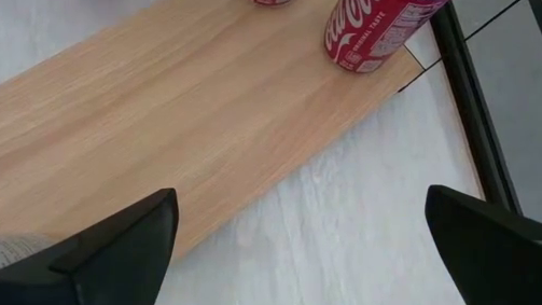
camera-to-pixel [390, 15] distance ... 9.5 inches
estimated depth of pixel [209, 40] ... 12.3 inches
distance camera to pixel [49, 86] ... 11.0 inches
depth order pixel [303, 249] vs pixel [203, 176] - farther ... pixel [303, 249]
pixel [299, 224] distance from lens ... 13.1 inches
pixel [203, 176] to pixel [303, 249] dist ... 4.7 inches
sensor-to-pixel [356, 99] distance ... 12.6 inches
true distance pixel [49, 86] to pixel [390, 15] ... 10.7 inches
